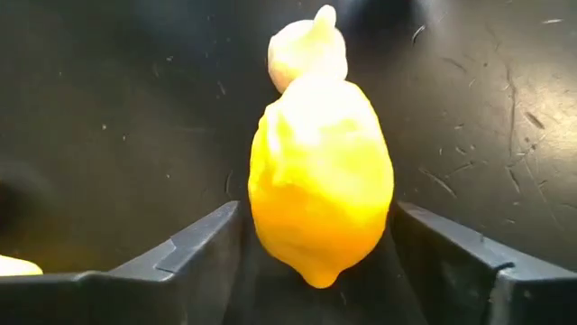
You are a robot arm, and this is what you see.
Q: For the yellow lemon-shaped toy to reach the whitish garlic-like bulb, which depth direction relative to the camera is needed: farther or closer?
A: farther
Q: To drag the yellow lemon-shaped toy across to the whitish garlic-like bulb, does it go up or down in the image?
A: up
